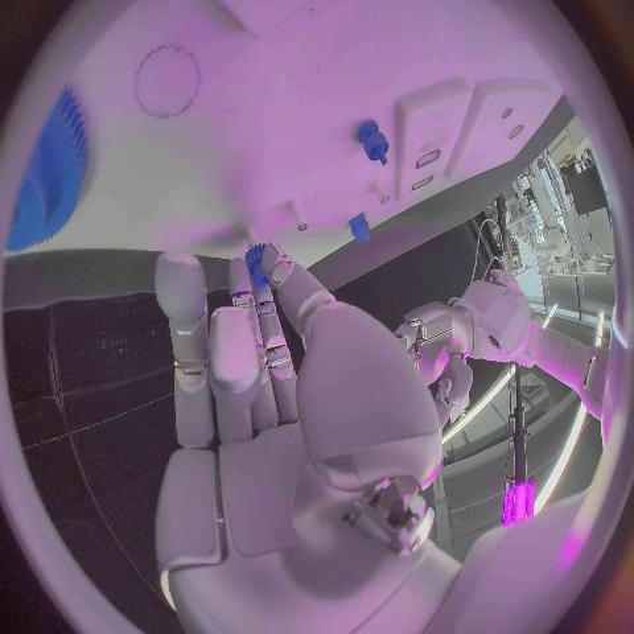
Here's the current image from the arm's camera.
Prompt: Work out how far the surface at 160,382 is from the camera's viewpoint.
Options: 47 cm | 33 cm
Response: 47 cm

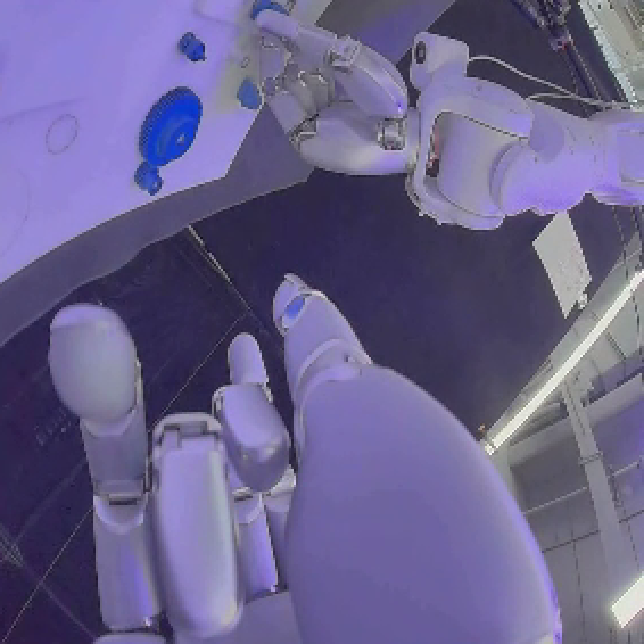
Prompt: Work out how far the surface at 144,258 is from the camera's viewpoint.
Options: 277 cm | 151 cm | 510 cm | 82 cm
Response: 82 cm

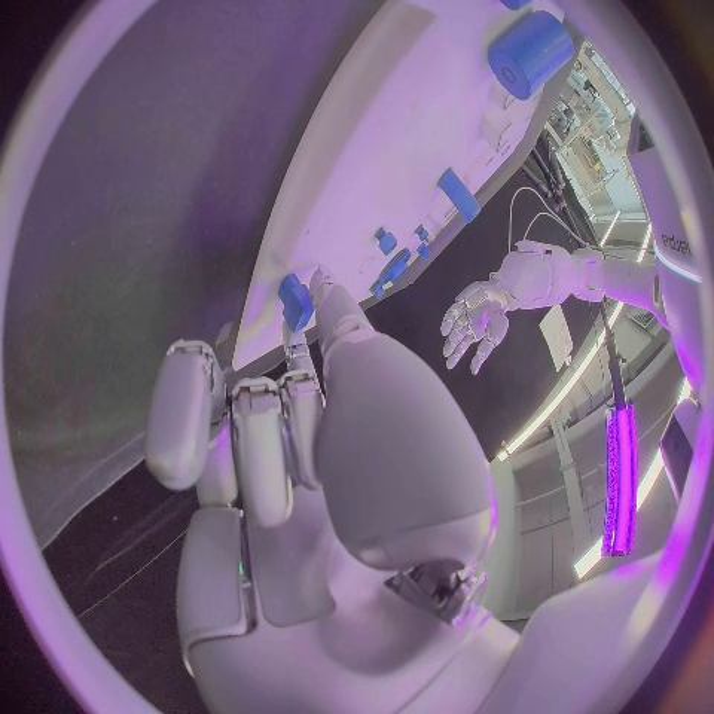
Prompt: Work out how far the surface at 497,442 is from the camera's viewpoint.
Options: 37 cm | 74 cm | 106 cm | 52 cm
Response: 106 cm

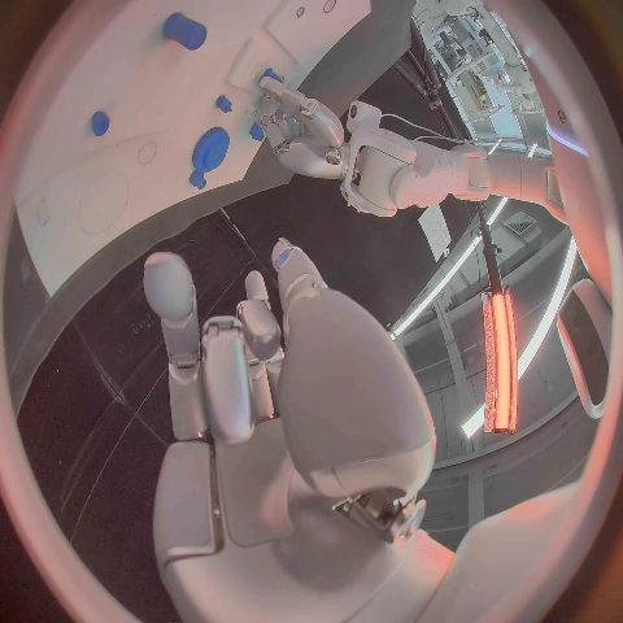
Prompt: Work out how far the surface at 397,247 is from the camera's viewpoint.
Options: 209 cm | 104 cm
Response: 104 cm

